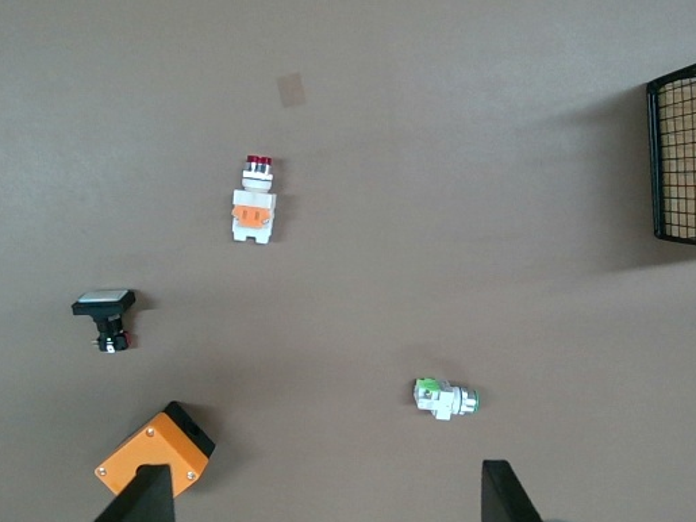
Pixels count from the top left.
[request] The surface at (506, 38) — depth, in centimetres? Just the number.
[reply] 51.3
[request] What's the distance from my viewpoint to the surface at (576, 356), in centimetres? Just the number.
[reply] 55.9
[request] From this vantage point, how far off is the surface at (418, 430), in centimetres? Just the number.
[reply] 57.4
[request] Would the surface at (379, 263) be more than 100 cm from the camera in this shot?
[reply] No
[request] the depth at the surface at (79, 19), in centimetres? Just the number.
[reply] 51.6
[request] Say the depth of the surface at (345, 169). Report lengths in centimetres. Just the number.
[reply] 53.4
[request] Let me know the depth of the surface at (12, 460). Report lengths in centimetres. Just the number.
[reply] 58.3
